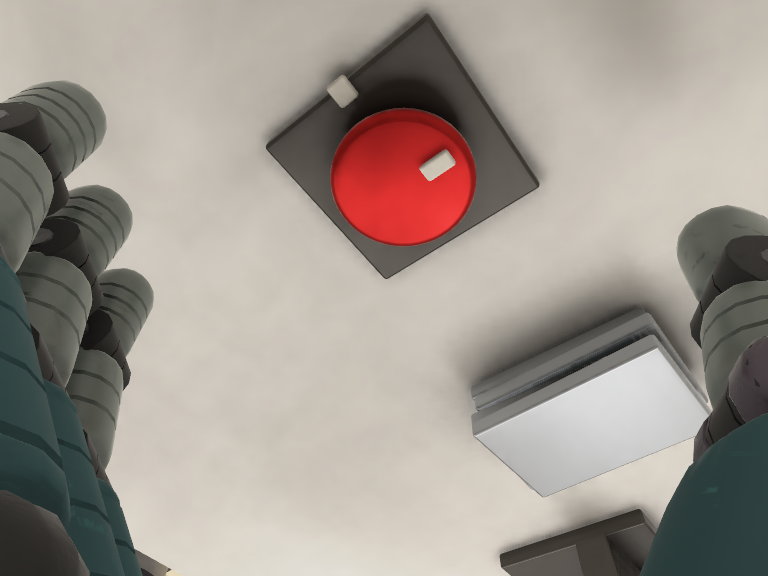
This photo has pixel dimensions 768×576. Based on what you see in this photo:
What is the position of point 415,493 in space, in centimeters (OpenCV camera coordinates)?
(2.3, 15.3, 41.0)

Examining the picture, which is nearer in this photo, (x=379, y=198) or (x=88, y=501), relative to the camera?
(x=88, y=501)

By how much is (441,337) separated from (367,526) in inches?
8.11

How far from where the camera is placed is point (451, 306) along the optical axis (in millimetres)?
306

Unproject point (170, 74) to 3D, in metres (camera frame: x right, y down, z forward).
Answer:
(-0.093, -0.093, 0.240)

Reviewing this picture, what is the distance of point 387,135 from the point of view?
22.4 cm

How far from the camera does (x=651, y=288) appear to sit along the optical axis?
0.292 metres

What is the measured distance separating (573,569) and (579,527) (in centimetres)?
4.2

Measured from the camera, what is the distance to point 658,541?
0.102 m

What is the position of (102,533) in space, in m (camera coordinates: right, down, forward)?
(-0.051, 0.044, 0.099)

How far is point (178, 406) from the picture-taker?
1.201 ft

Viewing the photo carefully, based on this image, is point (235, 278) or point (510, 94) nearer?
point (510, 94)

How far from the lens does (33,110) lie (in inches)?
5.91

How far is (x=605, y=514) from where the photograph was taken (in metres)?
0.413

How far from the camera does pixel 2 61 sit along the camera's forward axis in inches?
9.45

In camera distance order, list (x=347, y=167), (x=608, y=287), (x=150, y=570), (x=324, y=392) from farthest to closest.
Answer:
(x=150, y=570) > (x=324, y=392) > (x=608, y=287) > (x=347, y=167)

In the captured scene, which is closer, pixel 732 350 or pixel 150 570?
pixel 732 350

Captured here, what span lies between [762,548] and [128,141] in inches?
10.72

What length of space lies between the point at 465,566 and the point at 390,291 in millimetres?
294

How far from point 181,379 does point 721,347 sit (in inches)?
11.95

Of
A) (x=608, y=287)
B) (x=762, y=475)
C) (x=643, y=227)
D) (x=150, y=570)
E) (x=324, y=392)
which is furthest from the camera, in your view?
(x=150, y=570)

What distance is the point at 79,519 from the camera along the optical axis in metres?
0.097

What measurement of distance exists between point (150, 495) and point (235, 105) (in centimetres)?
32.5
